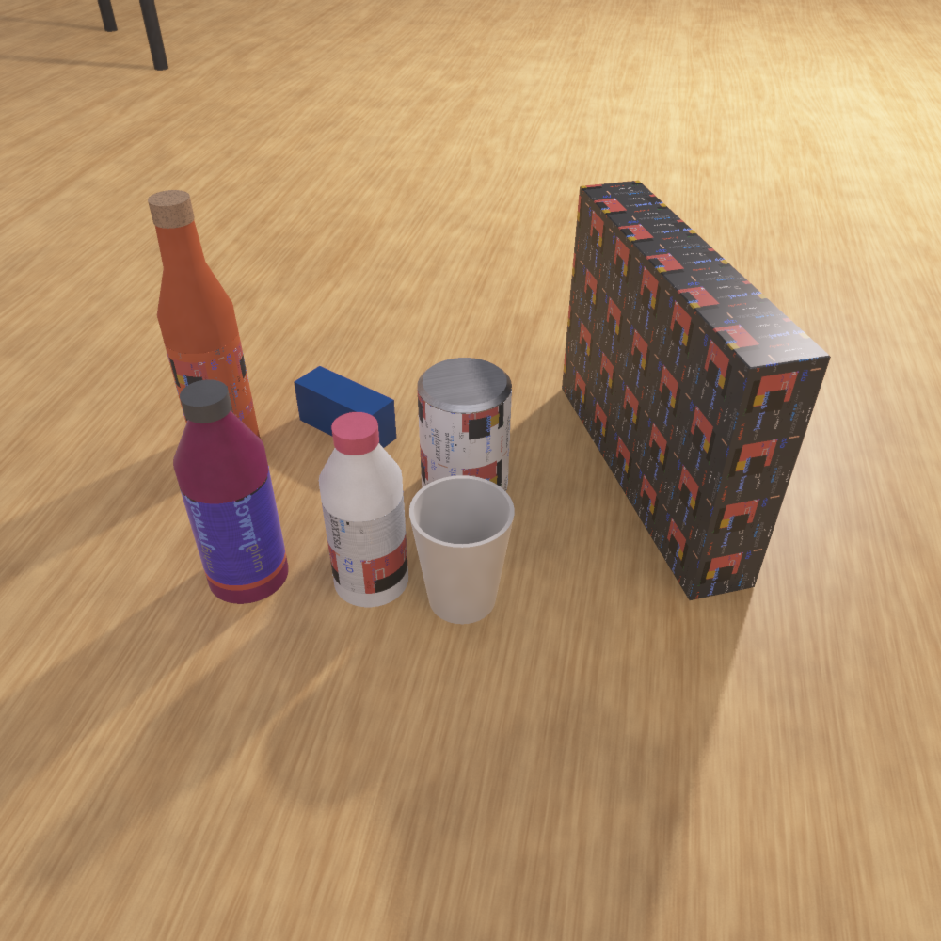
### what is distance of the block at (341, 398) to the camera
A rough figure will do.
29 inches

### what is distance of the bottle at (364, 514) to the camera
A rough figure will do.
22 inches

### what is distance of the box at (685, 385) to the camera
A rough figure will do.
22 inches

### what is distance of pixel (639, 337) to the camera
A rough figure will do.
25 inches

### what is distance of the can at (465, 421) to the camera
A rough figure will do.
25 inches

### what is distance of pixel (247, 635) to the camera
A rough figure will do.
23 inches

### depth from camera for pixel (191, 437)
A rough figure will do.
21 inches

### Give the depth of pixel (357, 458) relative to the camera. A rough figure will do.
21 inches

